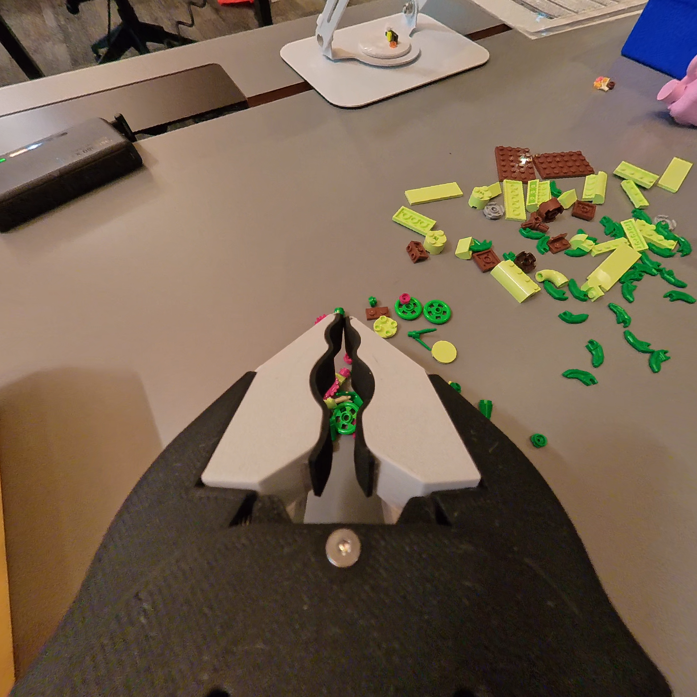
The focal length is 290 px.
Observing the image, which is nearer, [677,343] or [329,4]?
[677,343]

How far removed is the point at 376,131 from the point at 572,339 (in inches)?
10.61

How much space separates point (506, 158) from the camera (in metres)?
0.277

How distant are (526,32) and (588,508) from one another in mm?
571

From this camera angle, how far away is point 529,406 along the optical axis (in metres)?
0.179

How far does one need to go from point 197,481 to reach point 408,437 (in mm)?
50

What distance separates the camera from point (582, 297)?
21.0cm

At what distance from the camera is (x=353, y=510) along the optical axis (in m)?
0.155

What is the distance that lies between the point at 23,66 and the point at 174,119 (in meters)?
1.674

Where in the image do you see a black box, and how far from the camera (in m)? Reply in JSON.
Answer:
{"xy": [64, 166], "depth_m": 0.241}

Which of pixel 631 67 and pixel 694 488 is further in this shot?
pixel 631 67

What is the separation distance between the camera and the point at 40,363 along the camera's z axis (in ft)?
0.625

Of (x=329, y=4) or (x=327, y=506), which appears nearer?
(x=327, y=506)

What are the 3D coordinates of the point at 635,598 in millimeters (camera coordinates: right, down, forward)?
(137, 119, 140)

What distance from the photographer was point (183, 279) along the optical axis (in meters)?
0.220

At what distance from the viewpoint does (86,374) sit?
7.37 inches

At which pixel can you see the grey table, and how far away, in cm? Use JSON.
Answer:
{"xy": [226, 226], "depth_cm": 24.4}

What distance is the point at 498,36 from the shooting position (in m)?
0.390

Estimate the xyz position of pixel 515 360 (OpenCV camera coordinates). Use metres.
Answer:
(0.110, 0.008, 0.193)
